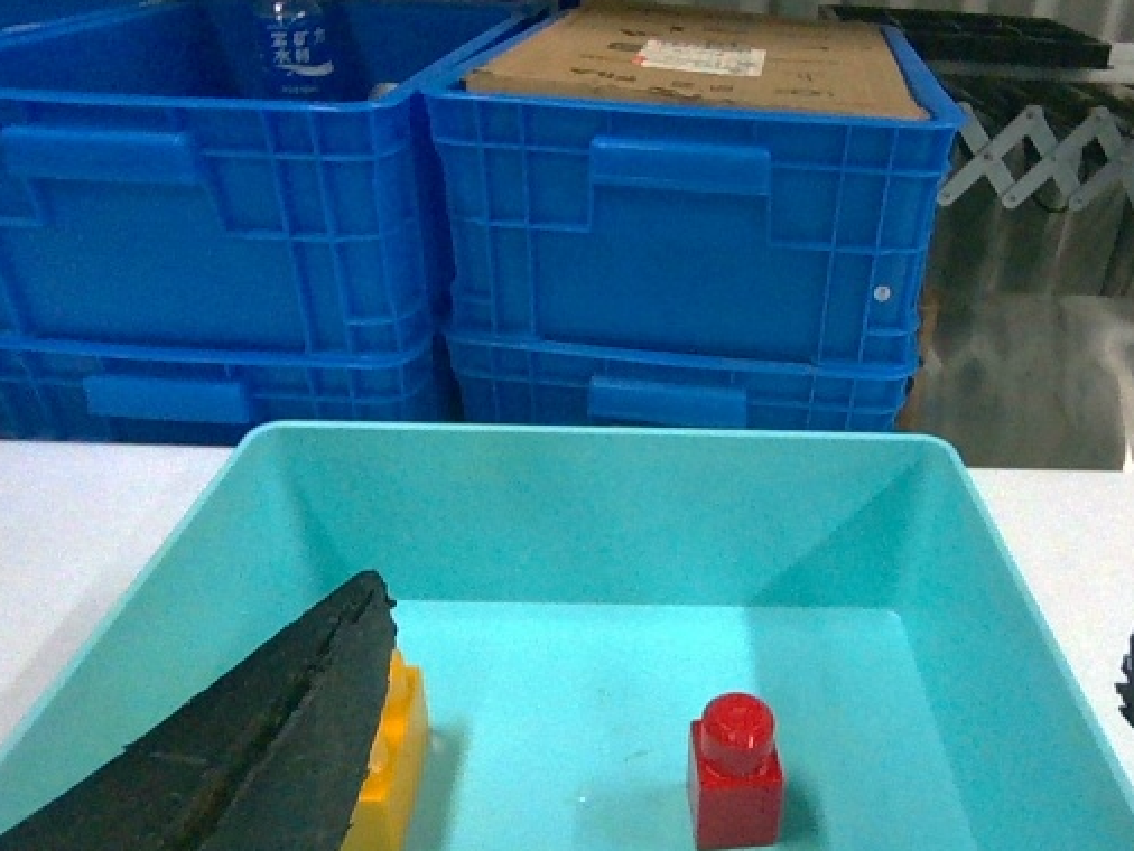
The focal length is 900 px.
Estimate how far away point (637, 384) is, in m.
0.581
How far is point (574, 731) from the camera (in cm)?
37.8
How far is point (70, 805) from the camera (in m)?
0.065
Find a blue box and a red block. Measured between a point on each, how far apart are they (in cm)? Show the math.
Blue box: at (599, 498), depth ≈ 41.5 cm
Red block: at (736, 771), depth ≈ 31.3 cm
Difference across the image ≈ 10.2 cm
Depth difference = 41.5 − 31.3 = 10.2 cm
Straight-line distance = √(difference across the image² + depth difference²) = √(10.2² + 10.2²) = 14.4 cm
